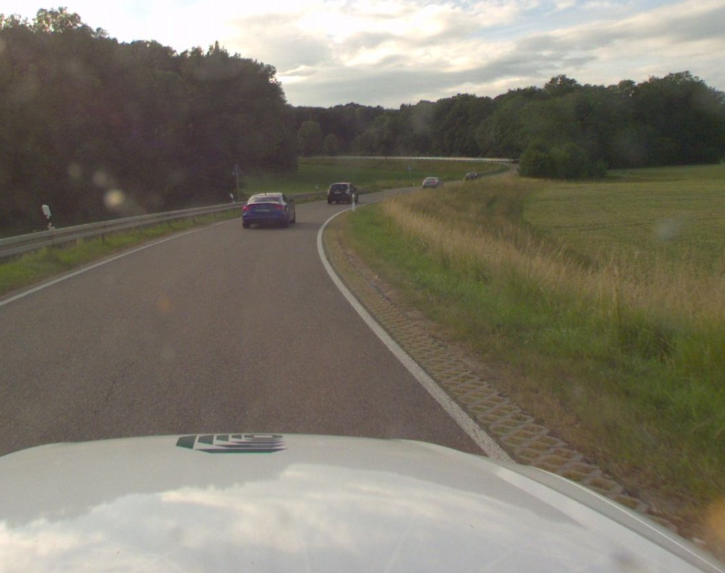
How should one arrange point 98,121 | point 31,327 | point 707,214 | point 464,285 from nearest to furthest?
point 31,327, point 464,285, point 707,214, point 98,121

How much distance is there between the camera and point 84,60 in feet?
211

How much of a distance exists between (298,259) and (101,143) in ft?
189

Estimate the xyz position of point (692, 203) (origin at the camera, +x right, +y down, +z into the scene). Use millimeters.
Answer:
(27106, -7426, 62738)

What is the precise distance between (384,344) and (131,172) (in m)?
70.6

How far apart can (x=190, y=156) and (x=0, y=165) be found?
22.7 m

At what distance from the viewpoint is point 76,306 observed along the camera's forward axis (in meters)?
8.45

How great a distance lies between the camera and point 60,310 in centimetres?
808

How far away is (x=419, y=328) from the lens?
25.6 feet

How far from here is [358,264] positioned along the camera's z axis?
14374mm

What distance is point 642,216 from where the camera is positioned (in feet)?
176

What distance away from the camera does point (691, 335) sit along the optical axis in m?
6.65

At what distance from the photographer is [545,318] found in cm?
820

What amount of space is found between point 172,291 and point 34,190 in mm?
63255

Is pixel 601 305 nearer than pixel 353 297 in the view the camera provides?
Yes

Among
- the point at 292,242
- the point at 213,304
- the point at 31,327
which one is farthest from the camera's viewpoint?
the point at 292,242

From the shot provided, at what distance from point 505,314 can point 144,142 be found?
66.5 m

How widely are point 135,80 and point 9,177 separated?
67.1 ft

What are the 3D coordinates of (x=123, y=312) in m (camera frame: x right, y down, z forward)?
(-3.09, 0.37, 8.03)

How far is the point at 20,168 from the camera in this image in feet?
198

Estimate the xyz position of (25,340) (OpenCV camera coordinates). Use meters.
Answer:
(-3.51, 0.61, 6.35)

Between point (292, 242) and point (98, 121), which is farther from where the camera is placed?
point (98, 121)

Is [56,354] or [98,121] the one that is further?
[98,121]
